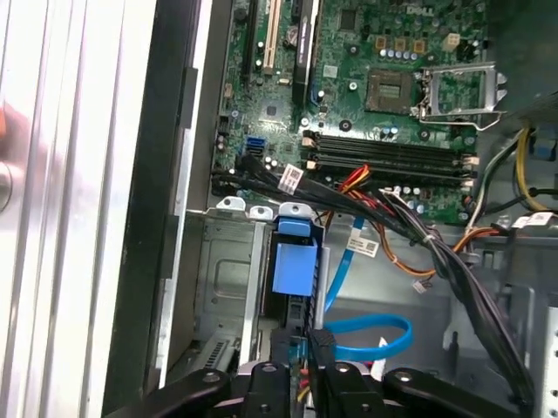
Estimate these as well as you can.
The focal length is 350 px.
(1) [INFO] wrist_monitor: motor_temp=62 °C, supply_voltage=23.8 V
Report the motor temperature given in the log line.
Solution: The motor temperature is 62 °C.
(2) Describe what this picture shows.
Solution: An open computer case with a green circuit board, bundled cables, a blue ribbon-like cable and a blue plastic part, with a black gripper reaching in from the bottom edge.
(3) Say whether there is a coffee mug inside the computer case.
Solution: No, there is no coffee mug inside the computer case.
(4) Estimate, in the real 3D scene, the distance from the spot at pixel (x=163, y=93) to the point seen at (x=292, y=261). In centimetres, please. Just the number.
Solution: 10.7
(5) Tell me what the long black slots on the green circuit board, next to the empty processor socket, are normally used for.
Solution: They are normally used to hold memory modules.
